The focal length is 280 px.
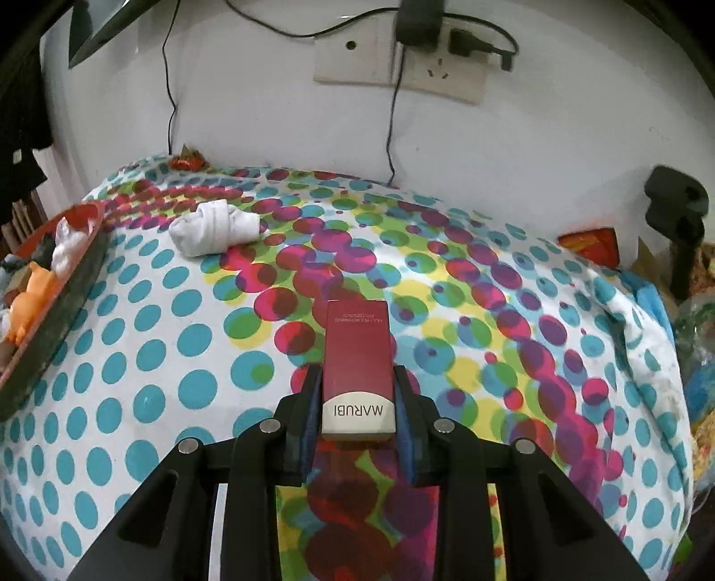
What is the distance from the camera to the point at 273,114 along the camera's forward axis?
0.851ft

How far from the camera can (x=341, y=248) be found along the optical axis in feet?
0.674

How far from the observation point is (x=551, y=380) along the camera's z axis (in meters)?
0.137

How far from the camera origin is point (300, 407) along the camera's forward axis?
0.086 meters

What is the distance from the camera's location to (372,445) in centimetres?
11.0

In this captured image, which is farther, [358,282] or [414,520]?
[358,282]

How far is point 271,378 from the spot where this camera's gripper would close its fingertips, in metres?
0.045

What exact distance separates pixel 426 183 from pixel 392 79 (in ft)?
0.374

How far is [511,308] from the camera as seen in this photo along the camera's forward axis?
0.175 meters

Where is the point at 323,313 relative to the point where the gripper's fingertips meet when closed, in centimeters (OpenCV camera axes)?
(-2.1, -3.0, 3.4)

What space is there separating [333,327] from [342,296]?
5.7cm

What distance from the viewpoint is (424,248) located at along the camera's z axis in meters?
0.212

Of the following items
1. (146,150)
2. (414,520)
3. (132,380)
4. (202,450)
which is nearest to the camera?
(202,450)

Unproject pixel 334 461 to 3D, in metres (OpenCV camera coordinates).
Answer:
(-0.010, 0.070, 0.109)

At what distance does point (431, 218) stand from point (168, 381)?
245mm

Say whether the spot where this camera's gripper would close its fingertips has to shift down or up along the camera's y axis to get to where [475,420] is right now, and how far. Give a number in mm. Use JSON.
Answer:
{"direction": "down", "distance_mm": 23}

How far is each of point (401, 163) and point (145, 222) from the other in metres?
0.285

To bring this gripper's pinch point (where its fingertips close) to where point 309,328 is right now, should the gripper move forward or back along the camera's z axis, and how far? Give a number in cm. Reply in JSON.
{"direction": "forward", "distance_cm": 2.6}

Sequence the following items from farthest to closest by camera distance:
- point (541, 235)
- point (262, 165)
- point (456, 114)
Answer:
point (262, 165)
point (541, 235)
point (456, 114)

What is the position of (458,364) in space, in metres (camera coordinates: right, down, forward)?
(0.056, 0.034, 0.144)

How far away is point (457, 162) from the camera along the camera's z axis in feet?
0.752

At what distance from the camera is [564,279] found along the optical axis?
204 mm

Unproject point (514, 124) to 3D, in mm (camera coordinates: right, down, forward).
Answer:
(139, -159, 177)

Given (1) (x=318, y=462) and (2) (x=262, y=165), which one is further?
(2) (x=262, y=165)

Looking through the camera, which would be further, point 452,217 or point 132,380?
point 452,217

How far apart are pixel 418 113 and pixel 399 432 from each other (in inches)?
10.12

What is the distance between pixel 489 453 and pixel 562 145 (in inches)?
10.12
